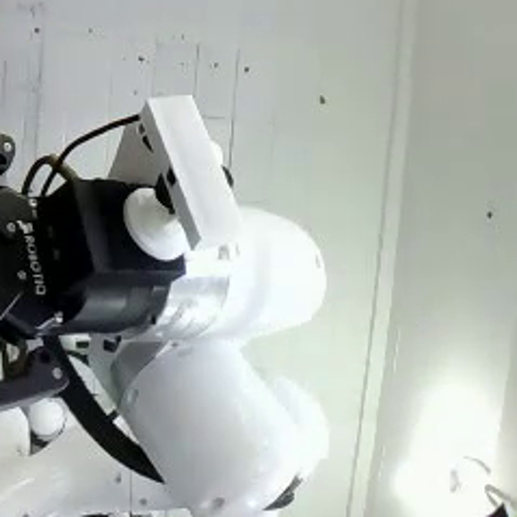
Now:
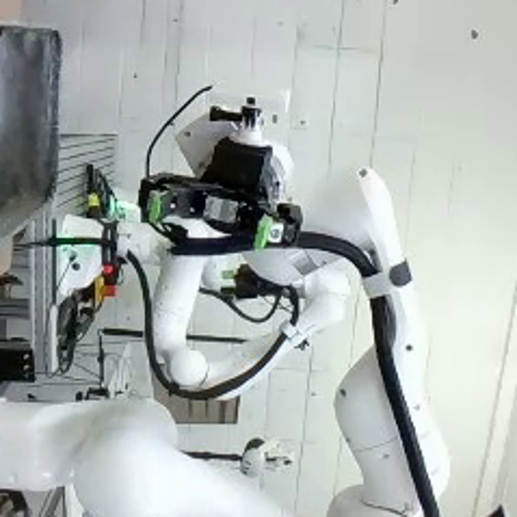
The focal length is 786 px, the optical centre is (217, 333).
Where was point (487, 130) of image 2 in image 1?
[336, 191]
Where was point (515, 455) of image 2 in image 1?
[378, 499]
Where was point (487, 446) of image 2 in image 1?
[349, 497]
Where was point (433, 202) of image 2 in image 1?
hidden
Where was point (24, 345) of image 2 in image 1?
out of view
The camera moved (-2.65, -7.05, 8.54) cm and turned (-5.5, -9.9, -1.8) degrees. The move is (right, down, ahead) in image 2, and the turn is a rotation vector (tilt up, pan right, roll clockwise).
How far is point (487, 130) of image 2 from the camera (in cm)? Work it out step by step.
Match in image 1: (336, 191)
Lens distortion: too large to triangulate
Estimated depth ≈ 361.4 cm
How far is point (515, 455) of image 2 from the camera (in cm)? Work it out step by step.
Match in image 1: (378, 499)
Lens distortion: too large to triangulate
Estimated depth ≈ 384.8 cm
